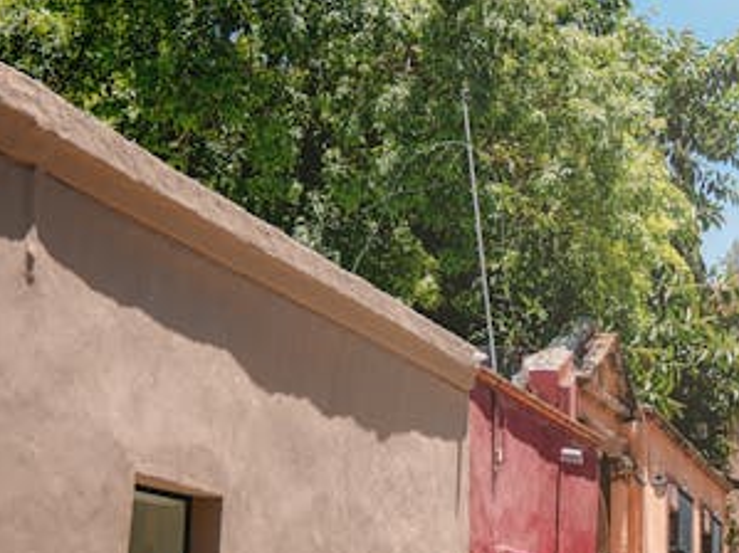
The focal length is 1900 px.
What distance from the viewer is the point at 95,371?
7205mm

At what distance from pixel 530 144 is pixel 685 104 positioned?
19.4 feet

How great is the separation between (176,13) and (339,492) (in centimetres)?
1157

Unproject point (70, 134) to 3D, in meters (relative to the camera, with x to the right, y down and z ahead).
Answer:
(-1.06, -0.51, 6.92)

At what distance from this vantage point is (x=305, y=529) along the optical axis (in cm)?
924

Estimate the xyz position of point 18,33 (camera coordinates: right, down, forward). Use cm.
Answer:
(-392, -274, 2183)

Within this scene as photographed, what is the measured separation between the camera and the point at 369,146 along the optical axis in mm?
20833

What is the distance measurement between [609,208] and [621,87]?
1.53 metres

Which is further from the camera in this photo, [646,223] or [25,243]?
[646,223]

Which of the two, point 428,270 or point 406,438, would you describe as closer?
point 406,438

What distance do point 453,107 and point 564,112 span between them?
120 centimetres

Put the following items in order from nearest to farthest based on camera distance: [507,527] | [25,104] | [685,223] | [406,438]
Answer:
[25,104] → [406,438] → [507,527] → [685,223]

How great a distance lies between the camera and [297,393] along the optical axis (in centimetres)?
916

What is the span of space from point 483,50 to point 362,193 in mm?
2009

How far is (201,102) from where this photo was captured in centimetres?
2046

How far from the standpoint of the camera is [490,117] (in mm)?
19165

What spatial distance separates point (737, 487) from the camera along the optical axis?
27094 millimetres

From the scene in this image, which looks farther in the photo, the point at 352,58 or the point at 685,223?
the point at 685,223

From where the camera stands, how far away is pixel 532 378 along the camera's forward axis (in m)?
15.0

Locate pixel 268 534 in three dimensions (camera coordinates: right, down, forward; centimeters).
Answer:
(-46, 118, 879)

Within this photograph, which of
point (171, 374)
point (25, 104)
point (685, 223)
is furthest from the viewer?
point (685, 223)

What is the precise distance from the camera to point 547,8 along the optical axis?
1933 centimetres

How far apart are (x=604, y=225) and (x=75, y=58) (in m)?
6.27
